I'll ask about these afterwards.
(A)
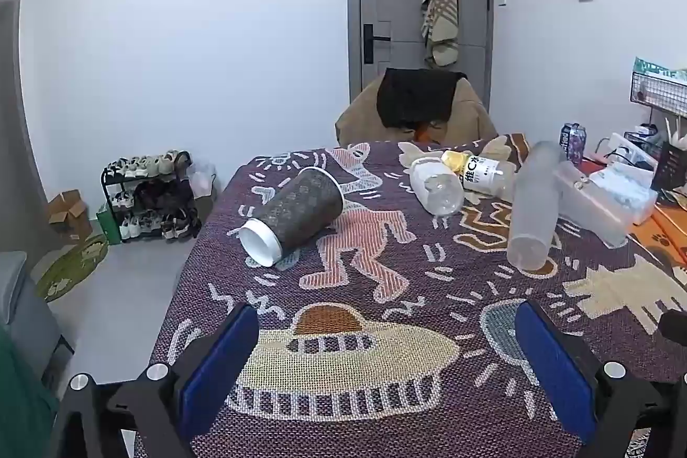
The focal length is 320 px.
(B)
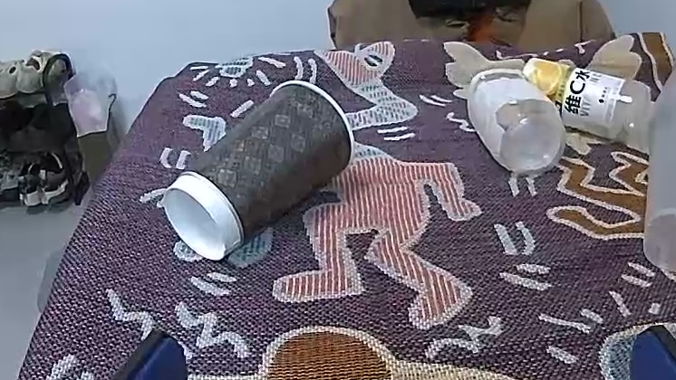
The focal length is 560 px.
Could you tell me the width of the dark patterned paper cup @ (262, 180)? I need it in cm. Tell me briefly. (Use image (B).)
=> Something like 7.3 cm.
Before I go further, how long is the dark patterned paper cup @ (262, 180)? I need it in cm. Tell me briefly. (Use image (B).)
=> Around 15.3 cm, longest side.
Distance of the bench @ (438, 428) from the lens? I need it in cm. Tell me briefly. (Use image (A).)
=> Around 20.6 cm.
